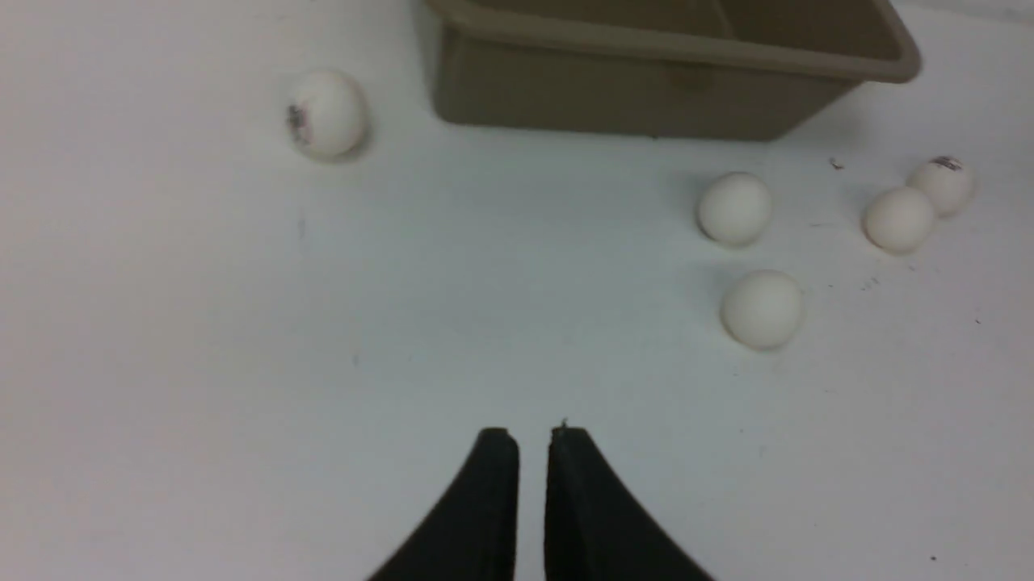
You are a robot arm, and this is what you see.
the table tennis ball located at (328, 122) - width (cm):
4.0
